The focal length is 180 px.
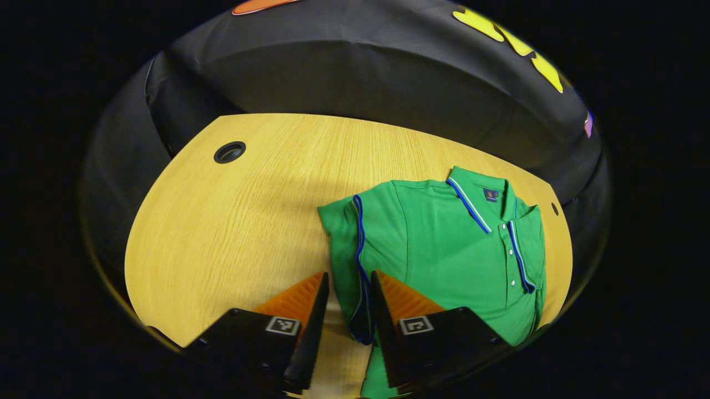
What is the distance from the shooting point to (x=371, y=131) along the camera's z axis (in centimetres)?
28.3

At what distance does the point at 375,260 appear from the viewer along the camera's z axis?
0.496 ft

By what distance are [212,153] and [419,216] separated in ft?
1.036

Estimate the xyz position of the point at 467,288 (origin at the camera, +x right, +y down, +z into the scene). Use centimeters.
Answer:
(11.9, 10.2, 13.8)

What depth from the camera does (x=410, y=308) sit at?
8.2 cm

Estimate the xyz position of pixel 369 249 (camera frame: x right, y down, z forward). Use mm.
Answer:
(14, 48, 156)

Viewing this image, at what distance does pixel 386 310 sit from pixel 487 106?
1.298 ft

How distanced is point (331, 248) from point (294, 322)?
0.300 ft

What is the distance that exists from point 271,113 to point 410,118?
276mm

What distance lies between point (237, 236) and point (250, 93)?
1.021 feet

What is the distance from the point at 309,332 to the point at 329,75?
1.154ft

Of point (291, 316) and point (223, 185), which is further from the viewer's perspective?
point (223, 185)

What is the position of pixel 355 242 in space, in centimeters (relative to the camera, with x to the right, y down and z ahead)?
(0.2, 4.1, 15.8)

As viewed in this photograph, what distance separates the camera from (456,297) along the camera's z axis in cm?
13.4

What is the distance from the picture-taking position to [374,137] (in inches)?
10.73

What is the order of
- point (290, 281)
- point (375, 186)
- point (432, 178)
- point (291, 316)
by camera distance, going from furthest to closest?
point (432, 178) → point (375, 186) → point (290, 281) → point (291, 316)

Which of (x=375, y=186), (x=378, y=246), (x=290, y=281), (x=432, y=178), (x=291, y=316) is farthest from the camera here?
(x=432, y=178)

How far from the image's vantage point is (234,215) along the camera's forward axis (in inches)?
6.01

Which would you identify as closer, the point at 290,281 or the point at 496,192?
the point at 290,281

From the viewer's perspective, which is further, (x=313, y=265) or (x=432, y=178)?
(x=432, y=178)

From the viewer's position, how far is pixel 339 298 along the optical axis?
5.11 inches

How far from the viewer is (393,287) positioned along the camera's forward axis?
0.111m

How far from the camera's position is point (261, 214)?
0.521ft
